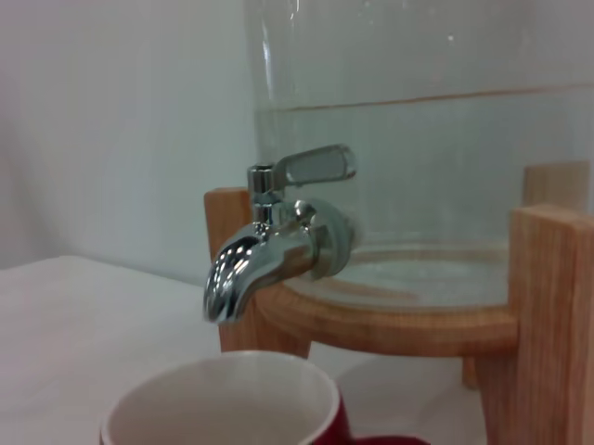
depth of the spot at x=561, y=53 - 25 cm
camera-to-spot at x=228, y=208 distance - 29 cm
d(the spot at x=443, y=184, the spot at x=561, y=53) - 10 cm
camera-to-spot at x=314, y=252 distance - 21 cm
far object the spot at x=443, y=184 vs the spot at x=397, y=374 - the spot at x=397, y=374
